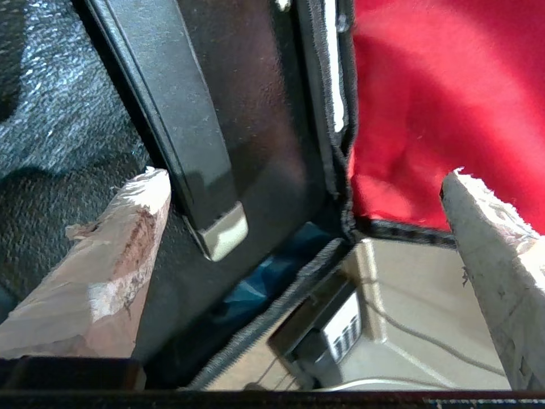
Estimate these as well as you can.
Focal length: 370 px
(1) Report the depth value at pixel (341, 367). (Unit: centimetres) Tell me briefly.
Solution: The distance from the camera to pixel (341, 367) is 70.6 cm.
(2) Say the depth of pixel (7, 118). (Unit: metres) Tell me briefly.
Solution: From the viewpoint of this photo, pixel (7, 118) is 0.115 m away.
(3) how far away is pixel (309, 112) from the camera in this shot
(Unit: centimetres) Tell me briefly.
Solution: From the viewpoint of this photo, pixel (309, 112) is 21.2 cm away.
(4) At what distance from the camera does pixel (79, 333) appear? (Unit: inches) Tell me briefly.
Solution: Pixel (79, 333) appears at a camera distance of 2.6 in.
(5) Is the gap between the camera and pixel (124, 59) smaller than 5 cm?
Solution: nope
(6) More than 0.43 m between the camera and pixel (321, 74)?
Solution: nope
